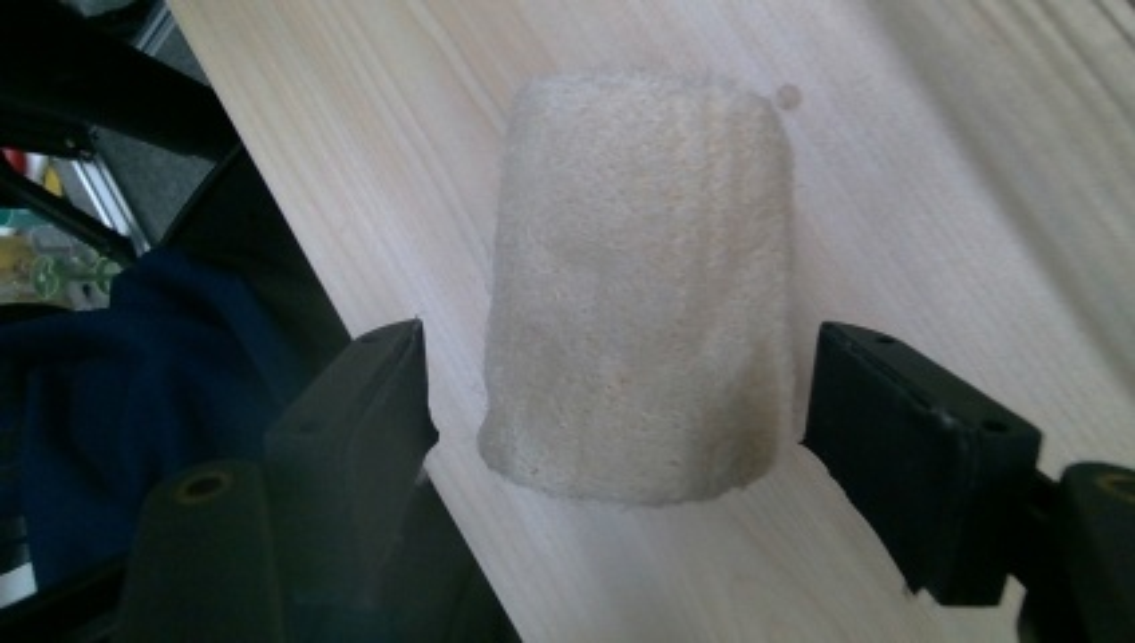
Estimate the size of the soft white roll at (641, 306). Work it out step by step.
Physical span ≈ 7.5 cm
Edges: (630, 501), (656, 73)
Span in pixels = √((656 − 630)² + (501 − 73)²) = 429 px
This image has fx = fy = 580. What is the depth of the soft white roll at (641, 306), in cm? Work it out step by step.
Depth = focal length × physical span / span in pixels = 580 × 7.5 / 429 = 10.1 cm
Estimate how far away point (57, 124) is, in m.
1.18
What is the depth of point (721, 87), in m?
0.10
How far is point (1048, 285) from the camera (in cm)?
12.8
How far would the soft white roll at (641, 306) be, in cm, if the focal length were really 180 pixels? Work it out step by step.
Depth = focal length × physical span / span in pixels = 180 × 7.5 / 429 = 3.1 cm
